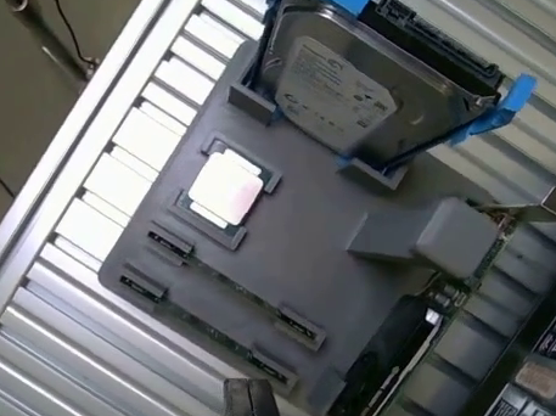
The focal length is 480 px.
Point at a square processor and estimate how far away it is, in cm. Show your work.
Location: (226, 187)
Endpoints: (208, 218), (244, 159)
Size in the image = √((244 − 208)² + (218 − 159)²) = 69 px
Real size ≈ 4.8 cm
Depth = focal length × real size ÷ size in the image = 480 × 4.8 ÷ 69 = 33.4 cm
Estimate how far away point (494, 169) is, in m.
0.350
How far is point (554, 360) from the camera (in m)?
0.312
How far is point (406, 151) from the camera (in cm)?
27.4
